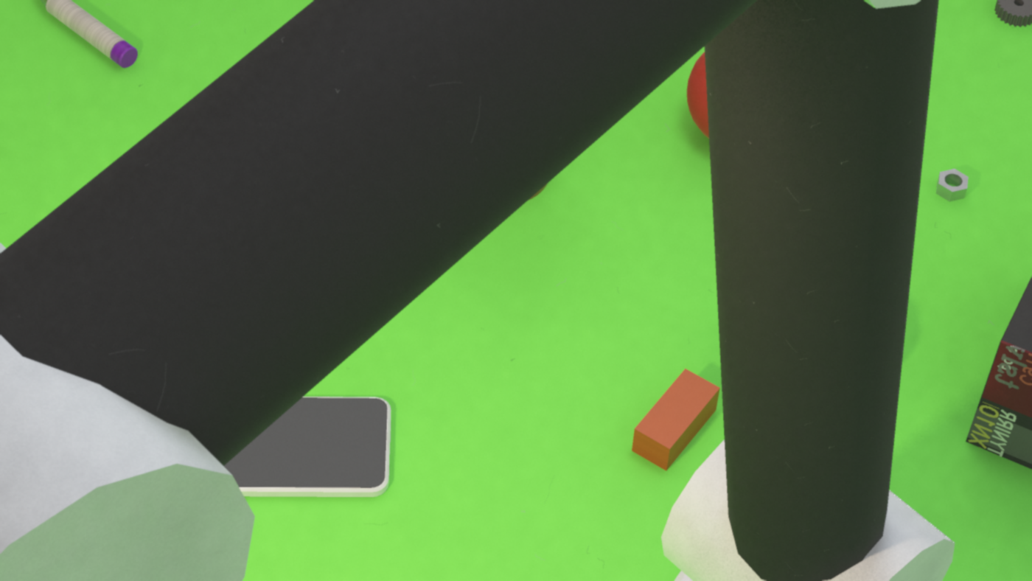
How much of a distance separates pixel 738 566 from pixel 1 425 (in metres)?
0.597

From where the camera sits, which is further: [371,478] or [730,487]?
[371,478]

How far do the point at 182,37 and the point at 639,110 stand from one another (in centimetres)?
33.4

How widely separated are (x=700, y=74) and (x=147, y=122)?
38.2 centimetres

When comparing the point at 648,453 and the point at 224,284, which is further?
the point at 648,453

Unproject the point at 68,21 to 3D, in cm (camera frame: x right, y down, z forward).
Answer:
(-32.0, -19.3, 140.9)

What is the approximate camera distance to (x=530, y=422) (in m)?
1.204

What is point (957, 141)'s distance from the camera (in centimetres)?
137.4

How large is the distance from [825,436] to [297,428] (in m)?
0.439

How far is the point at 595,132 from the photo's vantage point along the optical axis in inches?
20.90

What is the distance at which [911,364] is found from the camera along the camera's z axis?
1243 mm

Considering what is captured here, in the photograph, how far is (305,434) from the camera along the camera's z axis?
1.183m

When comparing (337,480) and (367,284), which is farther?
(337,480)

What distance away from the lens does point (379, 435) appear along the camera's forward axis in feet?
3.887

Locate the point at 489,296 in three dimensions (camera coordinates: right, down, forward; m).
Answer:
(-0.017, 0.004, 1.269)

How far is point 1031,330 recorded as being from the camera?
113.5 centimetres

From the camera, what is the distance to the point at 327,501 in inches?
45.78
